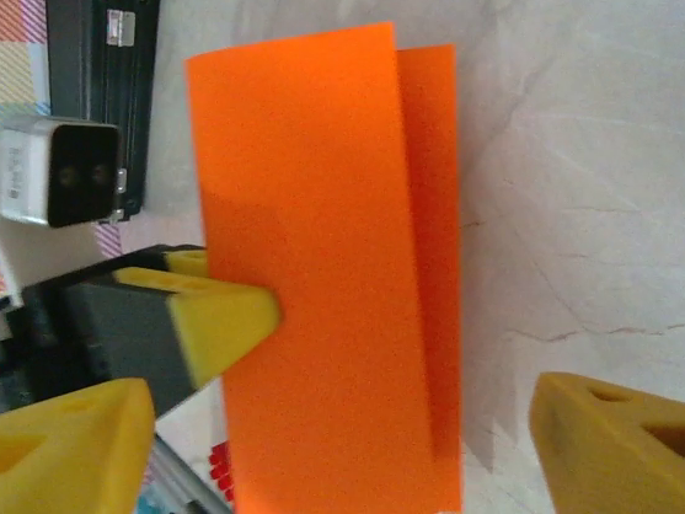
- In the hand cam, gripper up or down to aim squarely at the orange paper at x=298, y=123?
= up
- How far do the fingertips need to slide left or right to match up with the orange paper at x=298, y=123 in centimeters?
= 1.4 to the left
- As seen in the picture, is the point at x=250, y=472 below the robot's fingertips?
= yes
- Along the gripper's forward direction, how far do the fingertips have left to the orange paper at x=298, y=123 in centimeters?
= 10.1
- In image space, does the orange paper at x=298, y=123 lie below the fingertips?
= no
